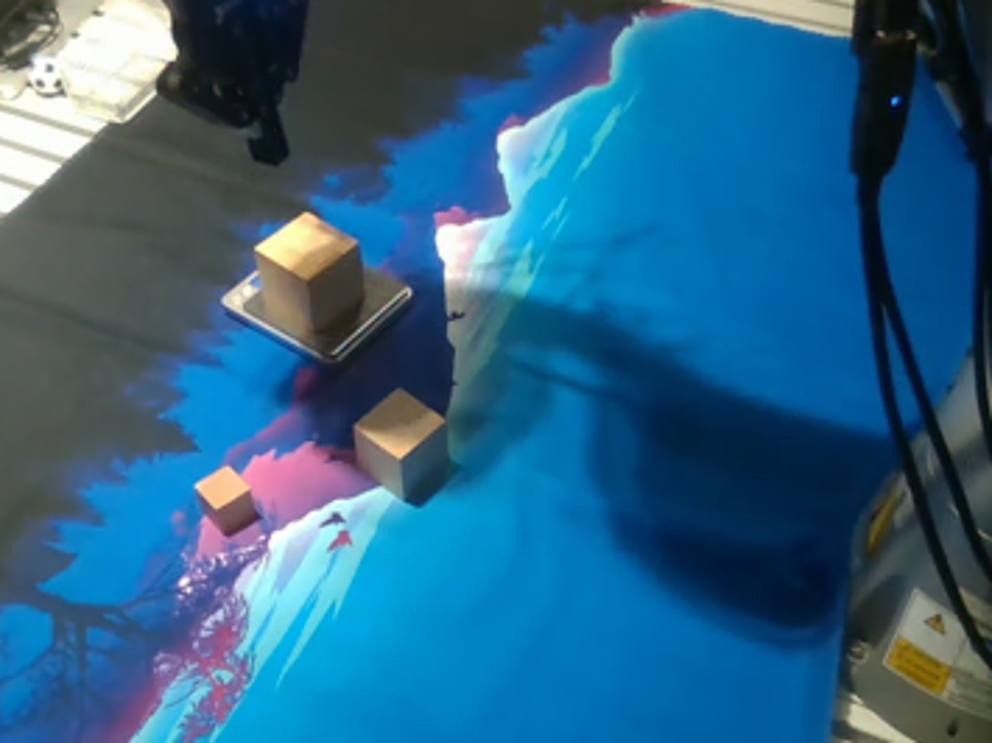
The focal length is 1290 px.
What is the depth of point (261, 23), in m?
0.776
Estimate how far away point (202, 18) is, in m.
0.743
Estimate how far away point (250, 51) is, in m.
0.776
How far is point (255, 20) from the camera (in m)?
0.777
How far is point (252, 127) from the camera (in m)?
0.812
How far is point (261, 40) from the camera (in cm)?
78.5
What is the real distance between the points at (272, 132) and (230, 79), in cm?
4.8
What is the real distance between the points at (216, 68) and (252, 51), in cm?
2.9
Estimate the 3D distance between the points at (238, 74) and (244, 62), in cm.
0.8
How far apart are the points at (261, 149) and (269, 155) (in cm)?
0.8
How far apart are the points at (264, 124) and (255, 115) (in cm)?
1.2
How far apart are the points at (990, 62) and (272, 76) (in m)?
0.446
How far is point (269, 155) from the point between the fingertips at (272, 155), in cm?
1.5
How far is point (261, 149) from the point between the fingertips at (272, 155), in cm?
2.2
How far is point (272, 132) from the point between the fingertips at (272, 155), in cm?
2.4
